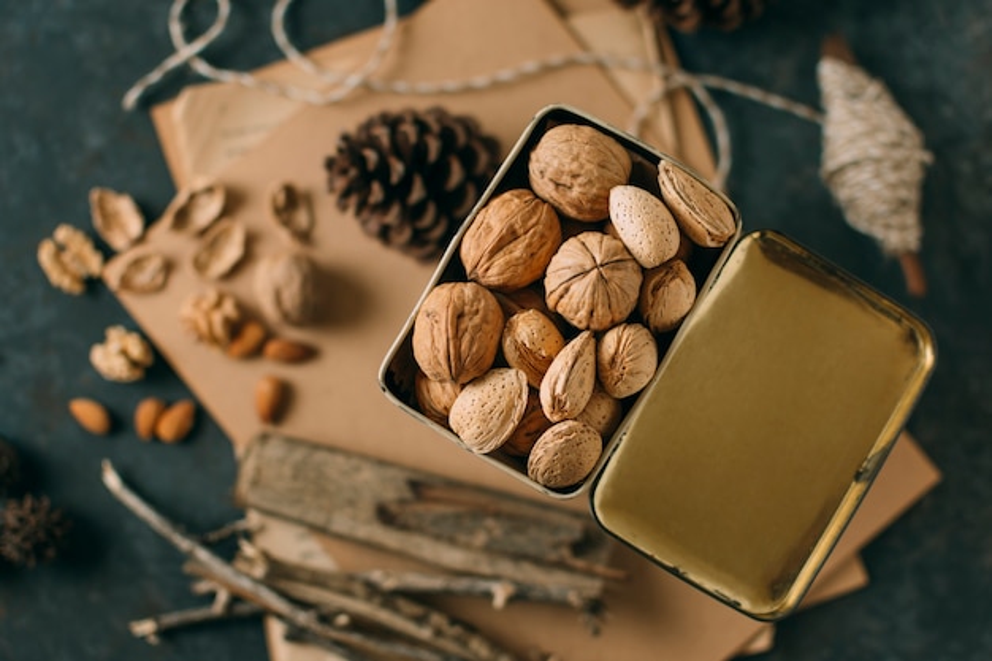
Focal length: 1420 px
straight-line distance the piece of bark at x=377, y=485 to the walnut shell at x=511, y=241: 0.257 meters
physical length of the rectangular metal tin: 0.183 meters
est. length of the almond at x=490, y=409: 0.029 meters
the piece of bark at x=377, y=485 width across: 0.039 meters
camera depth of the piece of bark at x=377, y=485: 0.691 meters
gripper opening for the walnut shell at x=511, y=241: 0.035 meters
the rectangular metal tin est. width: 0.130 meters
